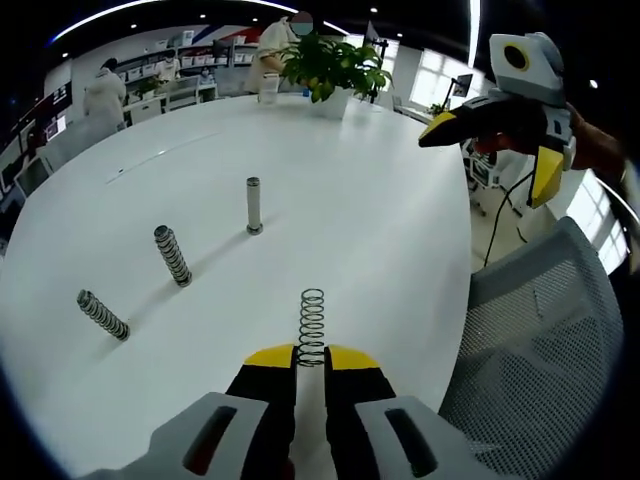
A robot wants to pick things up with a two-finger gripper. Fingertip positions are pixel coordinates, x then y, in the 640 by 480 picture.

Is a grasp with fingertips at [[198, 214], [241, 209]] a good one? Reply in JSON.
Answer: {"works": false, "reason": "finger_hits_object"}

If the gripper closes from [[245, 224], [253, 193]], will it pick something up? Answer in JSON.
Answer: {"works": true}

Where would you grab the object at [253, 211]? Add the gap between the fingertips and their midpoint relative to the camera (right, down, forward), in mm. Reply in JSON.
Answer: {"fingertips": [[224, 206], [284, 208]], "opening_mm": 59, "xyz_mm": [-58, -40, 193]}

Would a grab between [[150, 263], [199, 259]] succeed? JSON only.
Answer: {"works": true}

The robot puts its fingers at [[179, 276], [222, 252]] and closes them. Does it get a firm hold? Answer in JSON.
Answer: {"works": false, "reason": "slips"}

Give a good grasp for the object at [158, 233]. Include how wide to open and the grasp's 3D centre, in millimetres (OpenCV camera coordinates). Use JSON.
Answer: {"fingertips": [[154, 270], [194, 247]], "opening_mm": 39, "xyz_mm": [-109, 7, 138]}

